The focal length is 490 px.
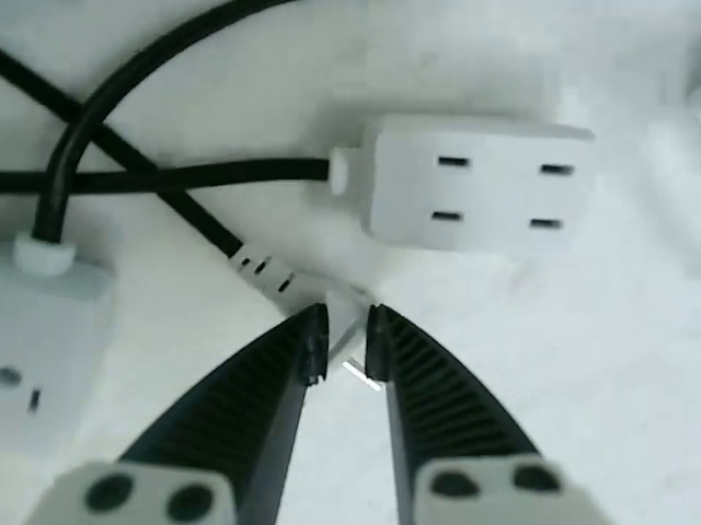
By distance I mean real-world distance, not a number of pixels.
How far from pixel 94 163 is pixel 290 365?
7.5 cm

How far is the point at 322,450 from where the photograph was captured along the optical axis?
16.5 centimetres

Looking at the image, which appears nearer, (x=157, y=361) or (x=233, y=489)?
(x=233, y=489)

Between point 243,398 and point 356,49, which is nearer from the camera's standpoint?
point 243,398

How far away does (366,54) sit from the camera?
12.2 centimetres

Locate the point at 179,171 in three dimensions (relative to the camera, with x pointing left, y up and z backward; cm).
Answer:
(4.6, 2.4, -12.7)

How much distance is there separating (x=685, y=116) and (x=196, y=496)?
14.4 cm

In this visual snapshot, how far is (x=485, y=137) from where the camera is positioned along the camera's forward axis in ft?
0.372

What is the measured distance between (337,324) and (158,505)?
0.075 meters

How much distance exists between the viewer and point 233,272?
5.62 inches

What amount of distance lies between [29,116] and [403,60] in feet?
0.308

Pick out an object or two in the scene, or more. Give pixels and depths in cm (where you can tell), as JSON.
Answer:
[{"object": "socket", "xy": [477, 182], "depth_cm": 11.8}, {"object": "plug", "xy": [343, 315]}]

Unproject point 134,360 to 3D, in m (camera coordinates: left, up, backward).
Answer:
(0.069, -0.030, -0.152)

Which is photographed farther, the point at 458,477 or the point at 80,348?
the point at 80,348

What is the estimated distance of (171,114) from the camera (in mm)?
125

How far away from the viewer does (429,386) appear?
102 millimetres

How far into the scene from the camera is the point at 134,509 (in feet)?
0.227

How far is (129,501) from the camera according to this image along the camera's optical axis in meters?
0.071
